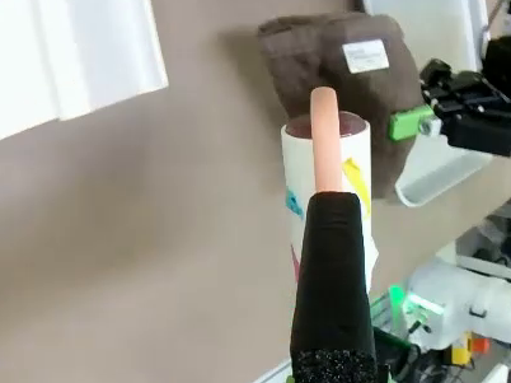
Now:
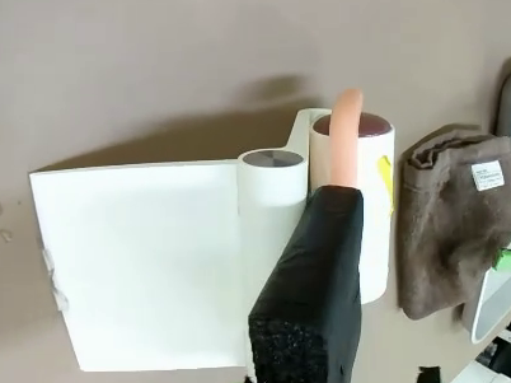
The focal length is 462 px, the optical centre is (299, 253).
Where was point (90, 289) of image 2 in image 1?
out of view
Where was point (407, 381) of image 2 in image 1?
hidden
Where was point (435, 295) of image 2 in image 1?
hidden
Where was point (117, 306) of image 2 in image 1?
out of view
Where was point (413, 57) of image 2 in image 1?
out of view
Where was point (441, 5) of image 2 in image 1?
out of view
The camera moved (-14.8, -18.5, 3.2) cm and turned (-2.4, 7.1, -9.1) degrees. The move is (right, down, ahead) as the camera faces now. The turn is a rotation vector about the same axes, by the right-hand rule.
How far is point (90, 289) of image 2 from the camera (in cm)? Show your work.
Same point in image 1: out of view, so can't triangulate
Estimated depth ~ 18.8 cm
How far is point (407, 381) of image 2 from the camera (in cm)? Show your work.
Same point in image 1: hidden, so can't triangulate
Estimated depth ~ 52.6 cm
